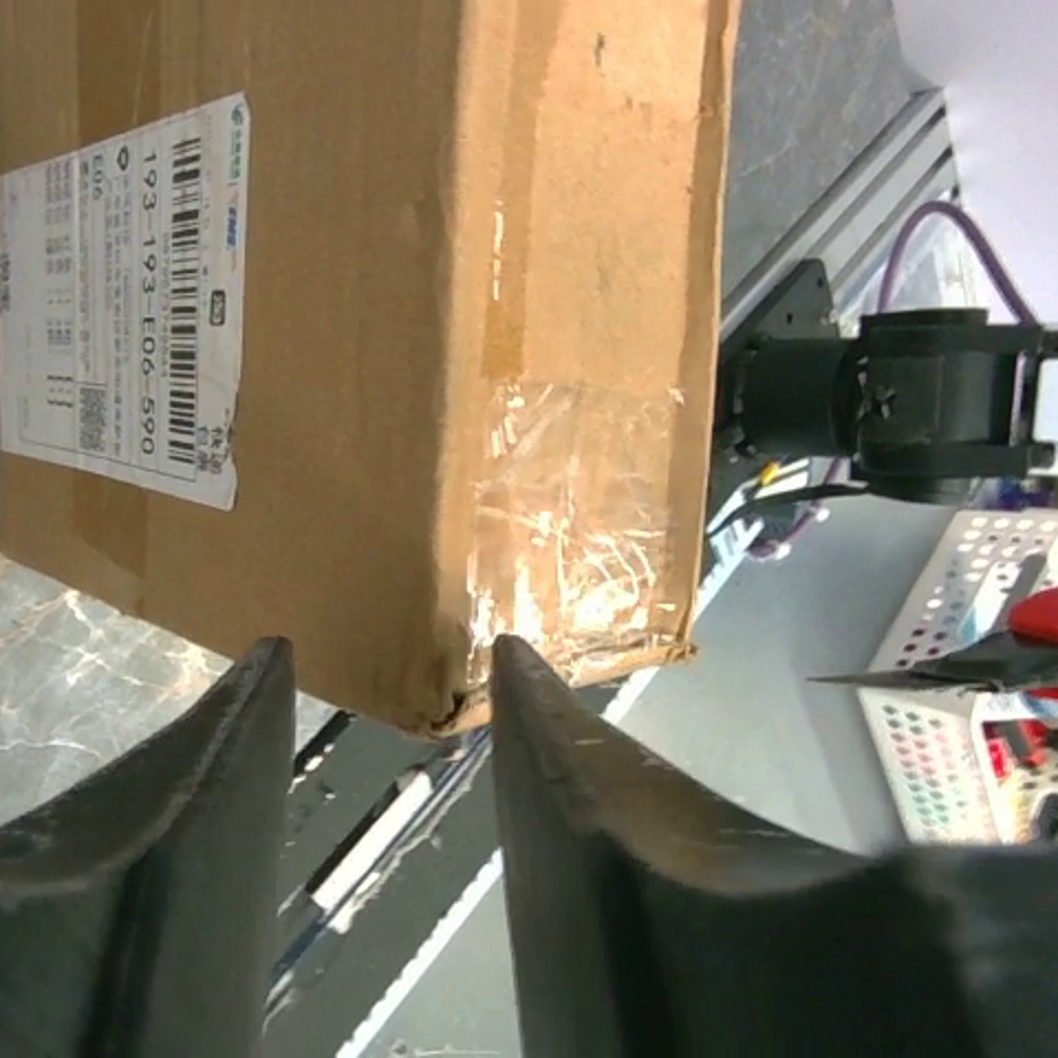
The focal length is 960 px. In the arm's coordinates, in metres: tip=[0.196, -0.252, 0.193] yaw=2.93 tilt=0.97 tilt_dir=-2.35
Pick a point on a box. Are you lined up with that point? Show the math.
Box: pixel (355, 210)
Where the gripper would land, going straight down: (388, 650)
Gap right in the picture: about -0.001 m
Gap up in the picture: about 0.067 m
Picture right, in the arm's axes = (cos(yaw), sin(yaw)) = (cos(2.93), sin(2.93)) = (-0.978, 0.210)
Picture up, in the arm's axes = (-sin(yaw), cos(yaw)) = (-0.210, -0.978)
Move = gap right * picture right + gap up * picture up = -0.001 * (-0.978, 0.210) + 0.067 * (-0.210, -0.978) = (-0.013, -0.066) m
New position = tip + move = (0.196, -0.252) + (-0.013, -0.066) = (0.183, -0.318) m
Distance to move = sqrt((-0.013)^2 + (-0.066)^2) = 0.067 m
Lined up (within 0.02 m)? 0.067 >= 0.02, so no
